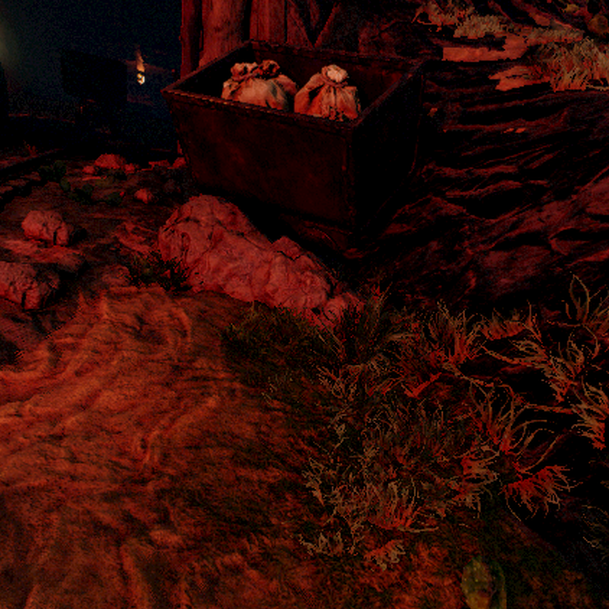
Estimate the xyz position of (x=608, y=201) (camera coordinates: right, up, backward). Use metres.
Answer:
(1.67, 0.55, -2.54)

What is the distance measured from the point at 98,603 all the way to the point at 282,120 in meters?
2.62

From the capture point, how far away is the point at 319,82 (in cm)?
340

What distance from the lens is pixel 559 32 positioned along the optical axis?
5.02 m

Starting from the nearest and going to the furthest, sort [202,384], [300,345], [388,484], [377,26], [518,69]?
1. [388,484]
2. [202,384]
3. [300,345]
4. [518,69]
5. [377,26]

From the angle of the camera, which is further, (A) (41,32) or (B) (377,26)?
(A) (41,32)

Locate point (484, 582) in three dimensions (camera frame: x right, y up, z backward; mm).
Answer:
(502, -775, -1175)

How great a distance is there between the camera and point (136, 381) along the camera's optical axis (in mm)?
2249

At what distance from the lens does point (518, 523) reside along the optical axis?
171cm

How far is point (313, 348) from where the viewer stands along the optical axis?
2539mm

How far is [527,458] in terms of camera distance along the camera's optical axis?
193 centimetres

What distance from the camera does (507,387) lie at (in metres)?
2.18

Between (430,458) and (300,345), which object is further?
(300,345)

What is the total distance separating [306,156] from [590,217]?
1.69m

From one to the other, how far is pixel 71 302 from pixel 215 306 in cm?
83

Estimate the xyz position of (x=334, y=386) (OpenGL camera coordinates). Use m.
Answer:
(0.14, -0.40, -2.15)

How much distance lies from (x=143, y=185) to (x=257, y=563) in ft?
13.9

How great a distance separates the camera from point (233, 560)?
1478mm

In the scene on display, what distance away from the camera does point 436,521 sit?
1.67m

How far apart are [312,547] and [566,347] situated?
1.49m

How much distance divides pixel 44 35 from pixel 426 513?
19.6 meters

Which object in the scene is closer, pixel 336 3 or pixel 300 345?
pixel 300 345

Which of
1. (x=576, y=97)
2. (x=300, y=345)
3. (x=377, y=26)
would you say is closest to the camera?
(x=300, y=345)
